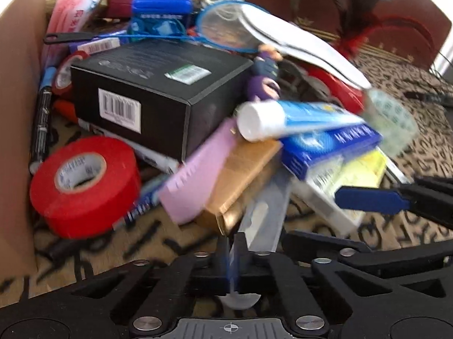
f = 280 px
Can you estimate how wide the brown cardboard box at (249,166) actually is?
approx. 0.029 m

